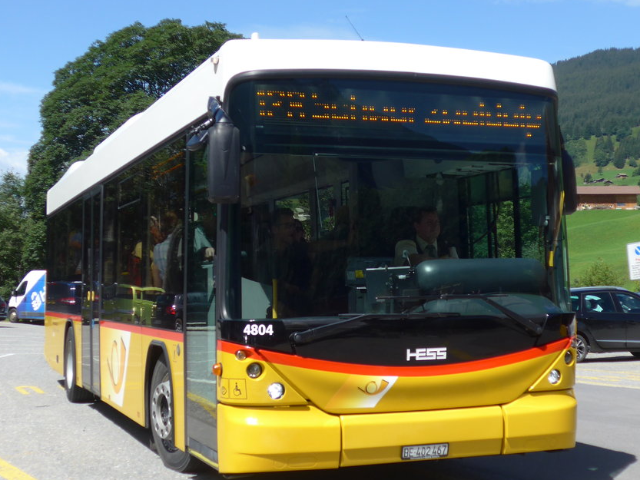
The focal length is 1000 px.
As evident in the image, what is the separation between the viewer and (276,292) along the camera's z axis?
20.1 ft

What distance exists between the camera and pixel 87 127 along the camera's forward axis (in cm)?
4476

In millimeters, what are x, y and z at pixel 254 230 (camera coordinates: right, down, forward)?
(-402, -62, 6170)

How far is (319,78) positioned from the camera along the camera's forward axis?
6382mm

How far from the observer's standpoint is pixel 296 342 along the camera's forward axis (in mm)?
6007

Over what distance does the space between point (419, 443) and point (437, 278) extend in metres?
1.04

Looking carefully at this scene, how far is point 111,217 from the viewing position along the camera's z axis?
10107 mm

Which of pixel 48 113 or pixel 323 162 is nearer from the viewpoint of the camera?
pixel 323 162

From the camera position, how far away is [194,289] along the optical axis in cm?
681

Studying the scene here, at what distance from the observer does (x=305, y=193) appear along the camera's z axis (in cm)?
619

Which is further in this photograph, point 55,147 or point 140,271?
point 55,147

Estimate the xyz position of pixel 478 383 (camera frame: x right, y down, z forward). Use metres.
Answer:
(1.01, 0.92, 6.39)

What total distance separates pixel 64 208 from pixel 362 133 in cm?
798

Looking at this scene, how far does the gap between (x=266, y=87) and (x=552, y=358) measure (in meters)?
2.59

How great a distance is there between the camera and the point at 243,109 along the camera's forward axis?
6230 mm

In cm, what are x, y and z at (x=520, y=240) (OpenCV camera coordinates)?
(135, 1, 673)

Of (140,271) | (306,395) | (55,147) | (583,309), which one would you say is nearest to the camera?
(306,395)

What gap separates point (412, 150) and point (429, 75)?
1.77 ft

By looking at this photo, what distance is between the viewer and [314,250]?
623 centimetres

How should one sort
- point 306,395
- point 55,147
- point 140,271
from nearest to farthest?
point 306,395, point 140,271, point 55,147

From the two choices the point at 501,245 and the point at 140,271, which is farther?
the point at 140,271

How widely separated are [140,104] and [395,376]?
38.4 metres

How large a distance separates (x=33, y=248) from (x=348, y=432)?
47.6 metres
